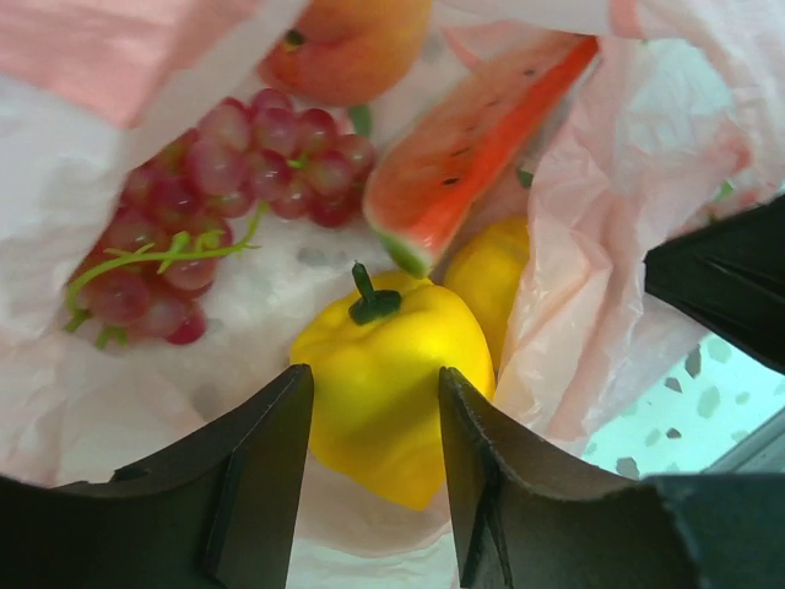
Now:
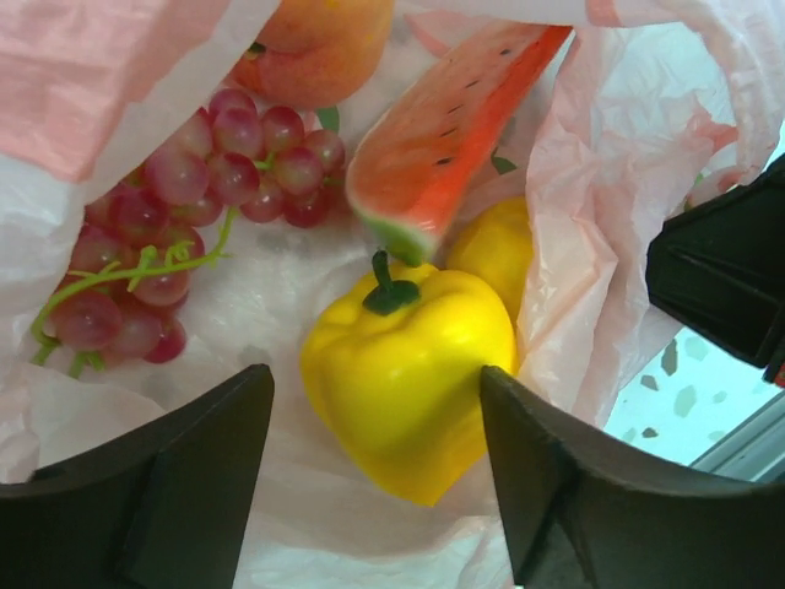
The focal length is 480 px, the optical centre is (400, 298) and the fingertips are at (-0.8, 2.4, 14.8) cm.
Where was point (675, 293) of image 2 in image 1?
[703, 300]
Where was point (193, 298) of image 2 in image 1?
[217, 287]
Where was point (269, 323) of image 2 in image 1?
[282, 318]
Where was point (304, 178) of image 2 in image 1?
[334, 179]
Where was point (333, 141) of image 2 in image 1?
[363, 146]
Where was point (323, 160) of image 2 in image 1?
[353, 163]
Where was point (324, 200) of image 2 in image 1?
[349, 203]
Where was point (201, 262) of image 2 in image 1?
[228, 252]
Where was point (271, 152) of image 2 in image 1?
[304, 152]
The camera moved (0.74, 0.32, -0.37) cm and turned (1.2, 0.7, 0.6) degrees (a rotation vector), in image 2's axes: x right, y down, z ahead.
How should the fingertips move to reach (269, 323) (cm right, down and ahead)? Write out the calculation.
In image 1: (282, 318)
Lens distortion: small
With the camera's turn undone = (282, 318) rotated by (-1.2, -0.7, -0.6) degrees = (276, 329)
Shift in x = 276 - 269 = 7 px, too small to triangulate
Estimated depth ≈ 19.9 cm
Right of the camera = (x - centre x) * depth / focal length = (269 - 400) * 19.9 / 480 = -5.4 cm
Down from the camera = (y - centre y) * depth / focal length = (323 - 298) * 19.9 / 480 = 1.0 cm
From the fingertips = (right, down, depth) - fingertips = (-5.4, 1.0, 19.9) - (-0.8, 2.4, 14.8) = (-4.6, -1.4, 5.1) cm
Between the fingers? no
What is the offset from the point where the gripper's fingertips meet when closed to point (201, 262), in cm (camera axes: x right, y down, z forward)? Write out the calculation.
In image 1: (228, 252)
Lens distortion: too large to triangulate
Estimated depth ≈ 17.6 cm
Right of the camera = (x - centre x) * depth / focal length = (201 - 400) * 17.6 / 480 = -7.3 cm
Down from the camera = (y - centre y) * depth / focal length = (262 - 298) * 17.6 / 480 = -1.3 cm
From the fingertips = (right, down, depth) - fingertips = (-7.3, -1.3, 17.6) - (-0.8, 2.4, 14.8) = (-6.5, -3.7, 2.8) cm
Between the fingers? no
